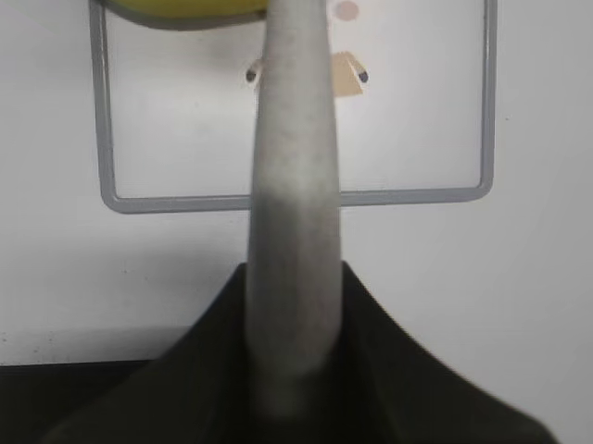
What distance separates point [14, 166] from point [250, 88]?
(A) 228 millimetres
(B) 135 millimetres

(B) 135 millimetres

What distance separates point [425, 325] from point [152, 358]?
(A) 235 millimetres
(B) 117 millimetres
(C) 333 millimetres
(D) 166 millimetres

(D) 166 millimetres

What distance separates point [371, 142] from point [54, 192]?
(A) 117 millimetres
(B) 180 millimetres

(B) 180 millimetres

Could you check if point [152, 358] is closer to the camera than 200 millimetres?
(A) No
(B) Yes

(A) No

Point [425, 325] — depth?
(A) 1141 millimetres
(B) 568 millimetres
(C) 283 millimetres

(C) 283 millimetres

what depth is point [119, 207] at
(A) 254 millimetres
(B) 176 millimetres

(A) 254 millimetres

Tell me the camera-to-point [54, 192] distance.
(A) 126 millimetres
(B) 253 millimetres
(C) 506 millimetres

(B) 253 millimetres

